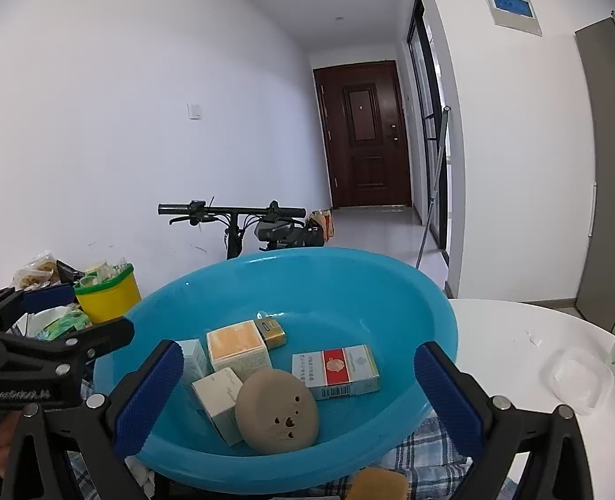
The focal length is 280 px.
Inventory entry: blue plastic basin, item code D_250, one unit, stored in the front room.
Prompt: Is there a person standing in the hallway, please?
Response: No, there is nobody standing in the hallway.

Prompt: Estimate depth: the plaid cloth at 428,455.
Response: It's roughly 16.8 cm from the lens.

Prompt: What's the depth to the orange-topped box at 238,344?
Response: 25.5 cm, roughly.

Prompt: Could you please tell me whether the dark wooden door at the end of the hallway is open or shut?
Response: It is shut.

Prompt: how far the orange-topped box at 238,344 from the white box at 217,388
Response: Roughly 5.4 cm.

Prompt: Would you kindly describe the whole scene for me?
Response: A large blue basin holding several small boxes and a round tan object sits in the foreground, with black and blue gripper parts at the edges of the view. A white table is on the right, and bicycle handlebars can be seen behind the basin. Beyond them, a white-walled hallway leads to a dark wooden door.

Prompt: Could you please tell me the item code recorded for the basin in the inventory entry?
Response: The item code recorded for the basin is D_250.

